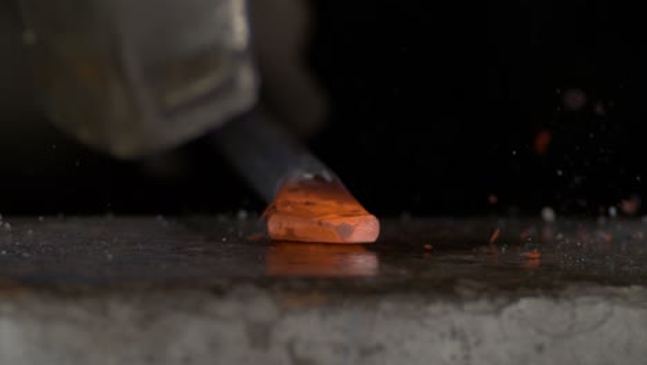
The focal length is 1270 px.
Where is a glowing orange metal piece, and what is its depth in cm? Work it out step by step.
Location: (320, 213)
Edges: (270, 206), (379, 224)
Size in the image = sqrt((379 - 270)**2 + (224 - 206)**2) = 110 px
Physical size ~ 2.7 cm
Depth = focal length * physical size / size in the image = 1270 * 2.7 / 110 = 31.2 cm
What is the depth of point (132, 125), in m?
0.36
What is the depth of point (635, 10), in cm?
41.9
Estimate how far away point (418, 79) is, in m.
0.42
